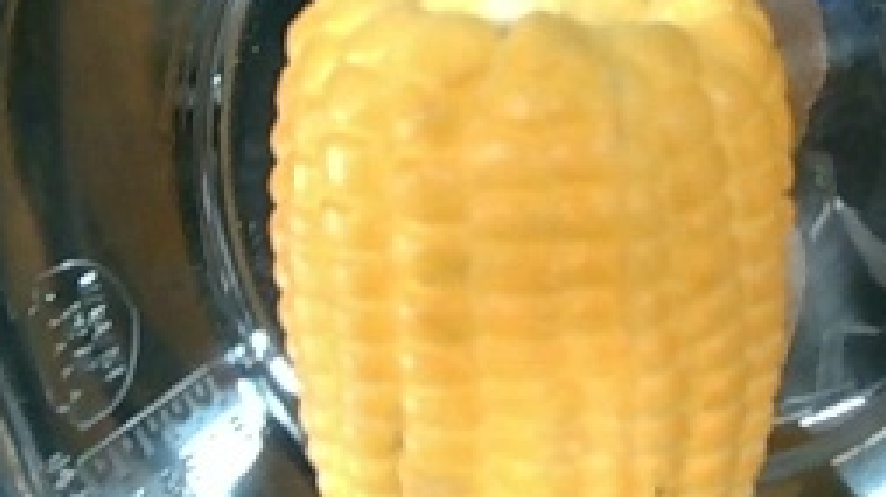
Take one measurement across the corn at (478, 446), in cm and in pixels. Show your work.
Actual span ≈ 4.7 cm
Edges: (309, 446), (765, 446)
Span in pixels = 765 − 309 = 456 px
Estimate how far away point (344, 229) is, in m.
0.12
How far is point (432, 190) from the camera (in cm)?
12.2
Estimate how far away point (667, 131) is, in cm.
12.9
